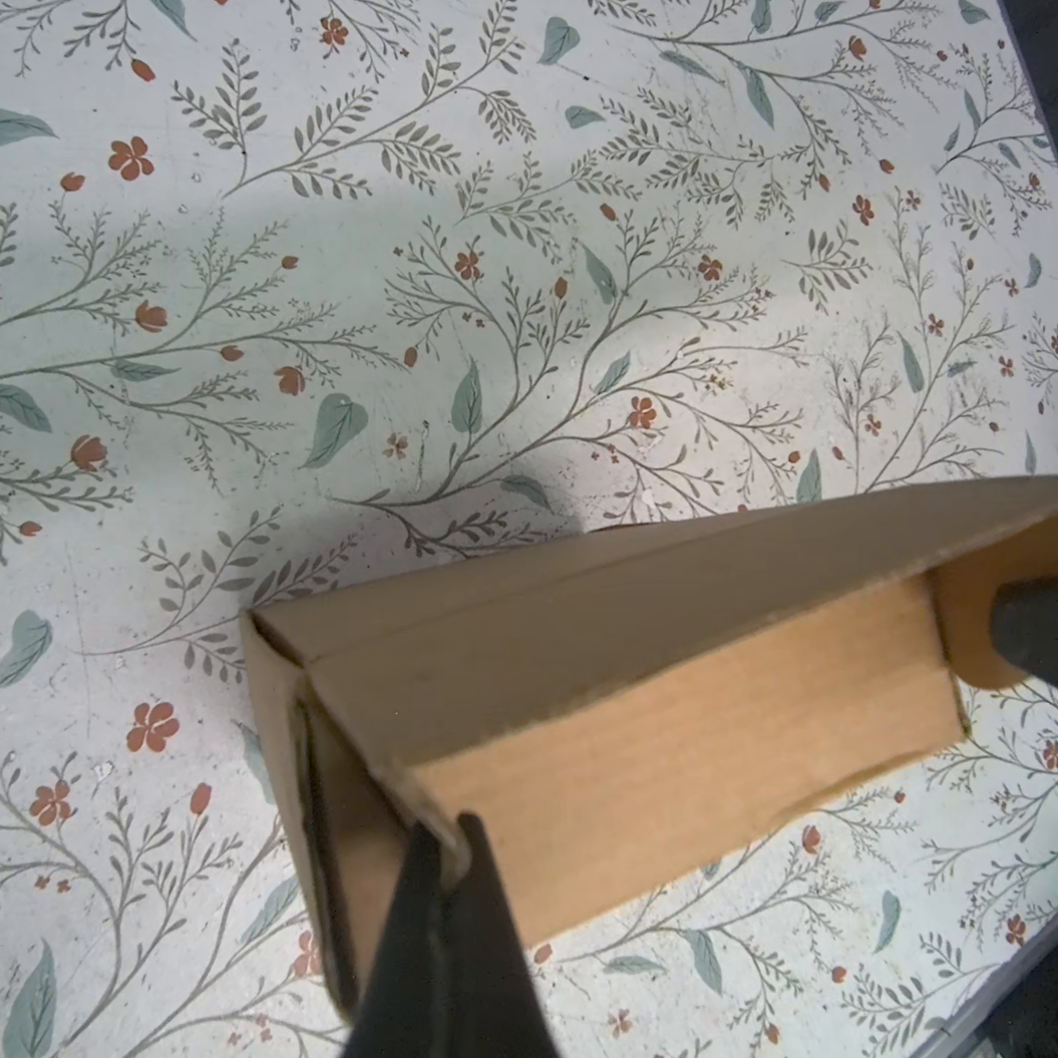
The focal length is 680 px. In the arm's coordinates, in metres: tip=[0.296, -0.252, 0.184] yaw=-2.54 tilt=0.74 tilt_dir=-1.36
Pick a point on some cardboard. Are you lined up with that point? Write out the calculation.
Cardboard: pixel (721, 718)
Spot straight below the gripper: (286, 714)
Error right in the picture ≈ 0.065 m
Error up in the picture ≈ 0.012 m
Picture right, in the arm's axes = (cos(yaw), sin(yaw)) = (cos(-2.54), sin(-2.54)) = (-0.824, -0.566)
Picture up, in the arm's axes = (-sin(yaw), cos(yaw)) = (0.566, -0.824)
Move = error right × picture right + error up × picture up = 0.065 × (-0.824, -0.566) + 0.012 × (0.566, -0.824) = (-0.047, -0.047) m
New position = tip + move = (0.296, -0.252) + (-0.047, -0.047) = (0.249, -0.299) m
Length of the move = √((-0.047)² + (-0.047)²) = 0.066 m
Lined up (within 0.02 m)? 0.066 ≥ 0.02, so no
